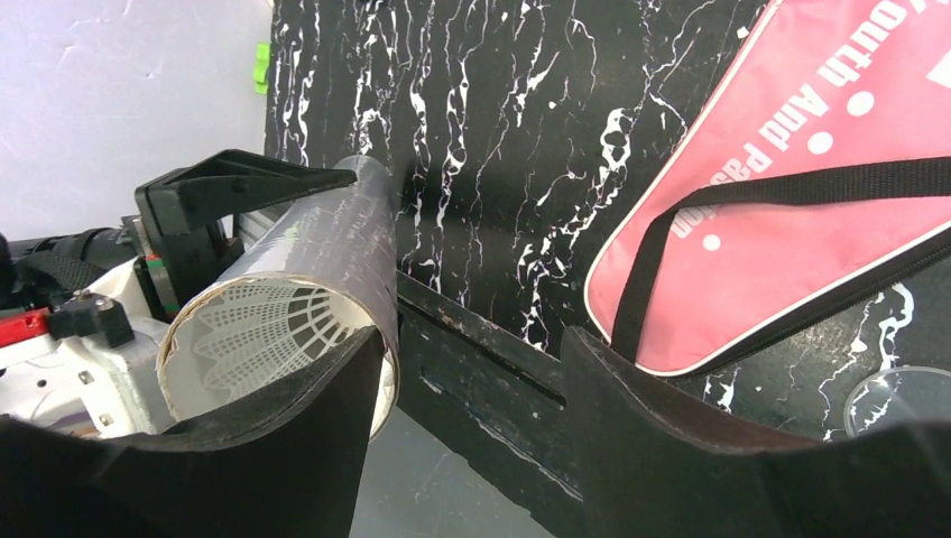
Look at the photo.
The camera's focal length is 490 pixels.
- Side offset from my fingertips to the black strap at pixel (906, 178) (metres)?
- right: 0.213 m
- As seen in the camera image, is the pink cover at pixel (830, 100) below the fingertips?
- no
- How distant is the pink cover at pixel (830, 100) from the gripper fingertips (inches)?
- 9.6 in
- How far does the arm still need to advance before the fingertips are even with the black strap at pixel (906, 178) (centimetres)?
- 10.8 cm
